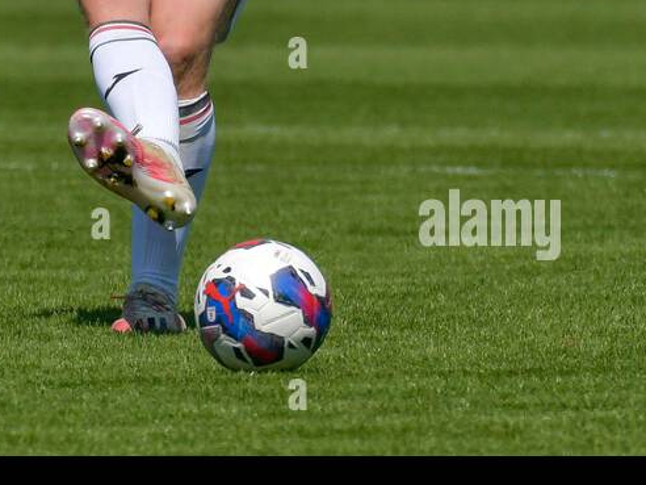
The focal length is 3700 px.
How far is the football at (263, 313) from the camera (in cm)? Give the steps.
Opposite edges: (193, 305), (332, 305)
Physical size ≈ 28.6 cm
Size in pixels = 332 - 193 = 139 px
Distance = focal length * physical size / size in pixels = 3700 * 28.6 / 139 = 761.3 cm
